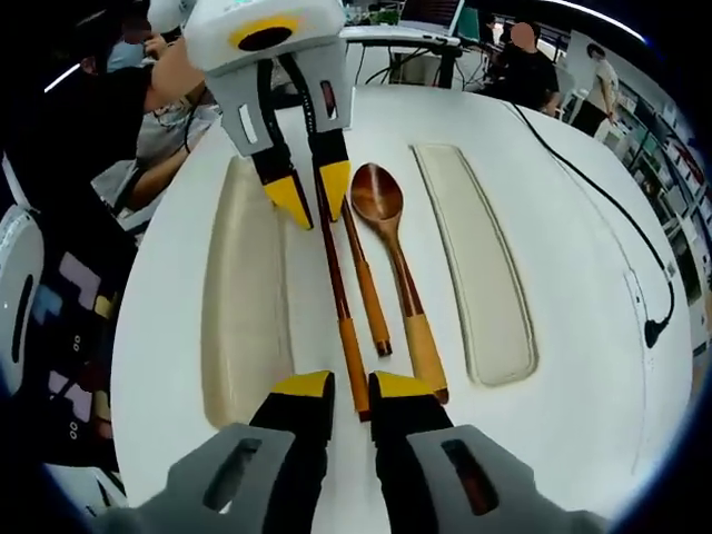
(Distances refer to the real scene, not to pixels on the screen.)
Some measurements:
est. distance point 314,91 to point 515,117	430 millimeters
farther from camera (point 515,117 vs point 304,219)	Point 515,117
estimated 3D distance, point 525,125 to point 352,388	493 millimeters
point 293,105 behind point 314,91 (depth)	196 millimeters
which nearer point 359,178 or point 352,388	Point 352,388
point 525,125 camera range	287 millimeters
